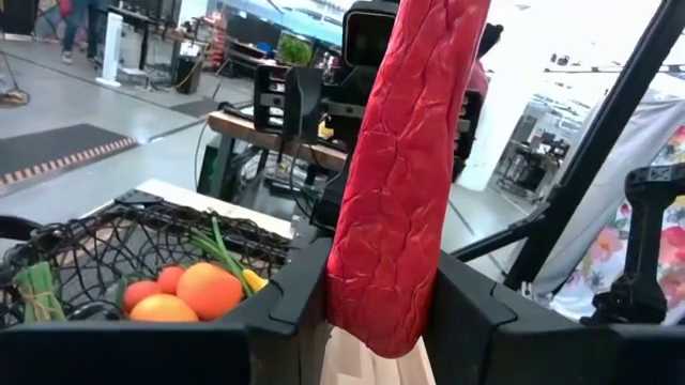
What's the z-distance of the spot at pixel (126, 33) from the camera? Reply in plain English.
The spot at pixel (126, 33) sits 477.4 cm from the camera.
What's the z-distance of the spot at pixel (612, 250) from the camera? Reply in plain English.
The spot at pixel (612, 250) sits 239.0 cm from the camera.
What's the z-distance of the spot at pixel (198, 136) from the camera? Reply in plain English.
The spot at pixel (198, 136) sits 386.0 cm from the camera.
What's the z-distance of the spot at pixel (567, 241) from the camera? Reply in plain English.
The spot at pixel (567, 241) sits 276.2 cm from the camera.
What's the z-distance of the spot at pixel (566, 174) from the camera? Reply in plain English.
The spot at pixel (566, 174) sits 57.4 cm from the camera.
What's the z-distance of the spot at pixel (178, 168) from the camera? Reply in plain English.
The spot at pixel (178, 168) sits 293.9 cm from the camera.
